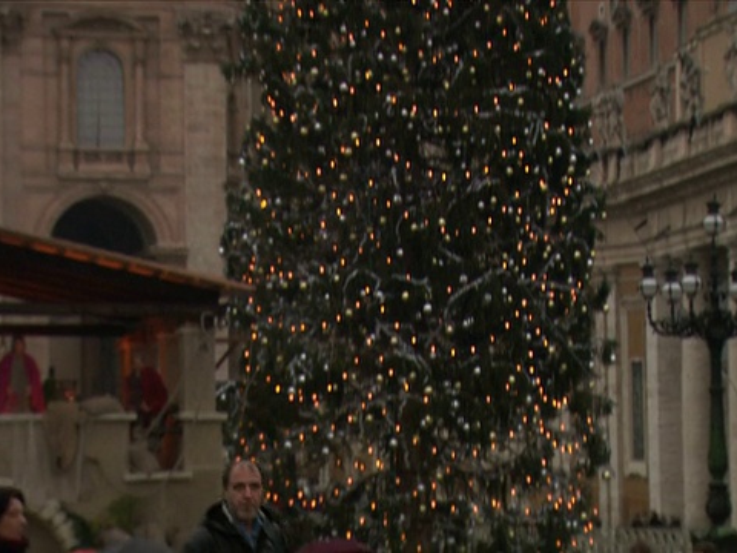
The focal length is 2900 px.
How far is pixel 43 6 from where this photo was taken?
2551 inches

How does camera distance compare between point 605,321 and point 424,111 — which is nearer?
point 424,111

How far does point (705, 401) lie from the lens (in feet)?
173

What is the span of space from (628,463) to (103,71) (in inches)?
613

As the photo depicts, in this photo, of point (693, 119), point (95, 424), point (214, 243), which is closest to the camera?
point (95, 424)

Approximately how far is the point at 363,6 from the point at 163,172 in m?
35.0

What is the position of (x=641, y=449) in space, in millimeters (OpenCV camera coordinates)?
(5509, 3492, 58586)

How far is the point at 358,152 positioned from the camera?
31161 mm

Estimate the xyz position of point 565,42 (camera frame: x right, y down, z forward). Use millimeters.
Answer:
(2144, -2545, 31505)

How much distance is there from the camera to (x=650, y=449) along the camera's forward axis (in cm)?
5637

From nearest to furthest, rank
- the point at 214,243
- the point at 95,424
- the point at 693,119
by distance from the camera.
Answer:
the point at 95,424 → the point at 693,119 → the point at 214,243

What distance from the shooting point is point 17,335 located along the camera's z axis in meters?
32.5

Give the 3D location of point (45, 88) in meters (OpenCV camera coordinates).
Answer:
(-7.23, -4.21, 65.04)

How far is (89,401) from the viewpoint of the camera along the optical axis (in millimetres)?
30058

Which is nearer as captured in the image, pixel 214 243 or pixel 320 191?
pixel 320 191

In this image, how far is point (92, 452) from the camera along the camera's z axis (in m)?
29.4

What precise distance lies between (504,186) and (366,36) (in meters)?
2.20

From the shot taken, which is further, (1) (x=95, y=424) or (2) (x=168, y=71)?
(2) (x=168, y=71)

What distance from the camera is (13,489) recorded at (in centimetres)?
1179

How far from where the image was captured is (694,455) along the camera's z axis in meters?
52.9

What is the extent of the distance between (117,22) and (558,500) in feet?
118

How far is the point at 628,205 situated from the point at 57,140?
569 inches

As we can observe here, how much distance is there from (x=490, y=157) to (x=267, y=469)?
4.13 m
